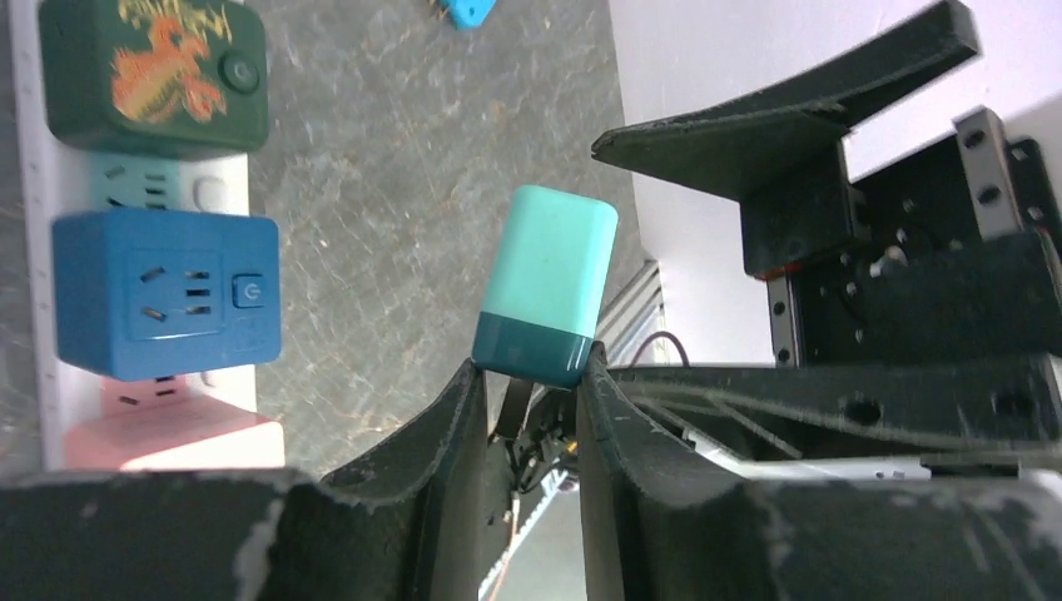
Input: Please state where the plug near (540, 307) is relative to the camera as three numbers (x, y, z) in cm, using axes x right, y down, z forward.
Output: (0.0, 0.1, 12.6)
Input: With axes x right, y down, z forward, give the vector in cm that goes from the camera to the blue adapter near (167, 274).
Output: (-13.0, -1.0, 18.8)
